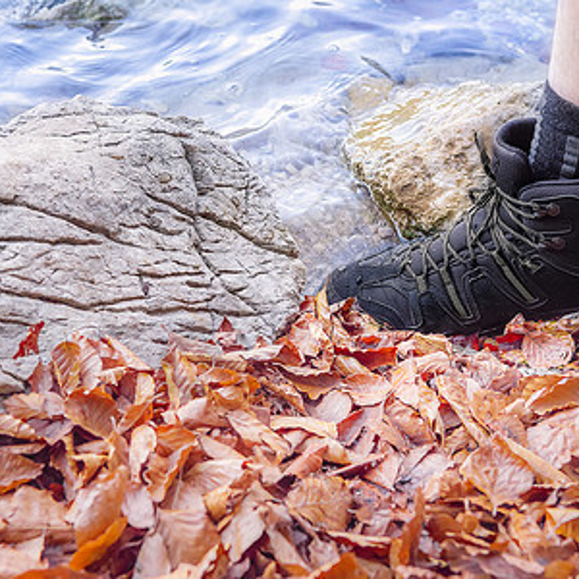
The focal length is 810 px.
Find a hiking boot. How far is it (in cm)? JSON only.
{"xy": [516, 255], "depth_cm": 78.3}
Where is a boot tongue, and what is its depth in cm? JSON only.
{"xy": [512, 155], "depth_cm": 74.9}
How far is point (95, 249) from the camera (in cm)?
71.4
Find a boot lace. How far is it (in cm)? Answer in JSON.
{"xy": [485, 240], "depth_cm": 81.1}
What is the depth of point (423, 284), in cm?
84.5
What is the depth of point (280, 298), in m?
0.78
